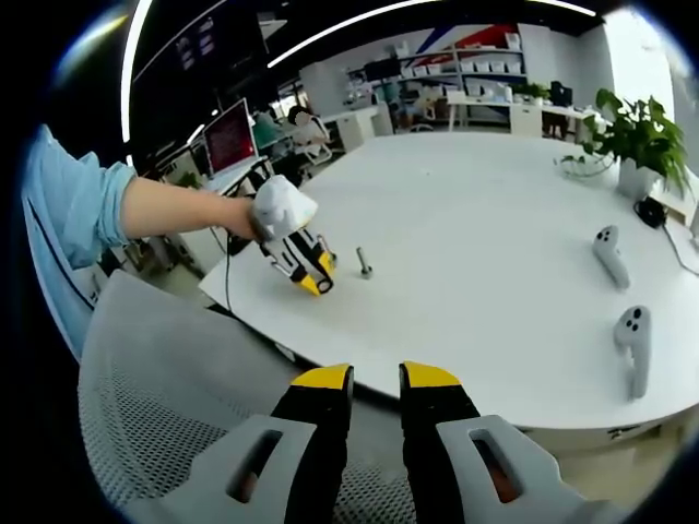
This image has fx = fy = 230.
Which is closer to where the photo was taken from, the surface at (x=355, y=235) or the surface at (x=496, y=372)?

the surface at (x=496, y=372)

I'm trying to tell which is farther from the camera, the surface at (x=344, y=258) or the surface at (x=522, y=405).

the surface at (x=344, y=258)

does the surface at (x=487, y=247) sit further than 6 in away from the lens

yes

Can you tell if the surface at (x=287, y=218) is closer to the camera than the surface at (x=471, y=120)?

yes

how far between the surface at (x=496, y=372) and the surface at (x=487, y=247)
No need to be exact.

9 in

